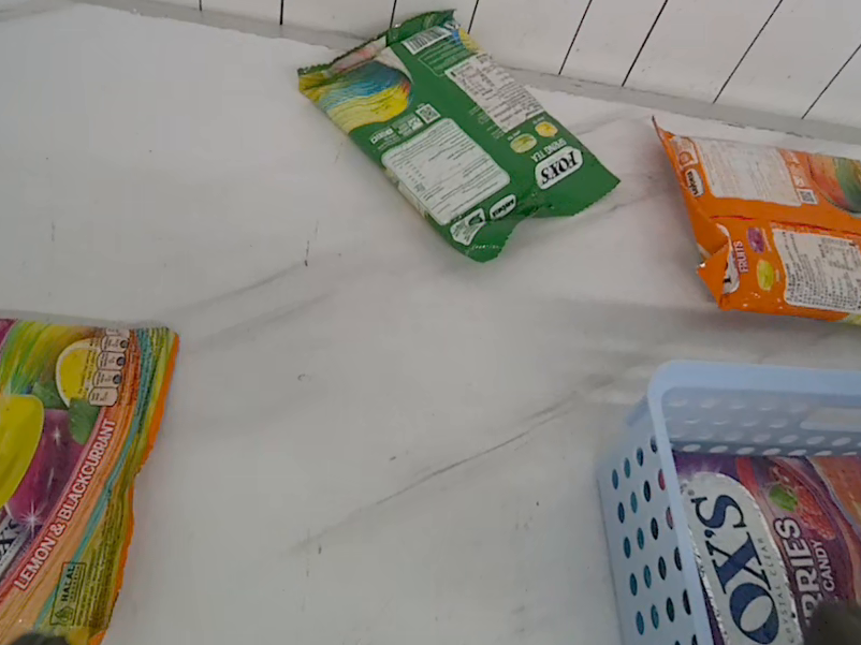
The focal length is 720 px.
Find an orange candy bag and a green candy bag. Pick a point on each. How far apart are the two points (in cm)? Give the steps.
Orange candy bag: at (787, 215), depth ≈ 46.2 cm
Green candy bag: at (480, 157), depth ≈ 44.3 cm
Offset across the image ≈ 20.0 cm
Depth offset = 46.2 − 44.3 = 1.9 cm
Total distance = √(offset across the image² + depth offset²) = √(20.0² + 1.9²) = 20.1 cm
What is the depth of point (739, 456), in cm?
34.0
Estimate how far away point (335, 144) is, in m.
0.45
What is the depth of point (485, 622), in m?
0.32
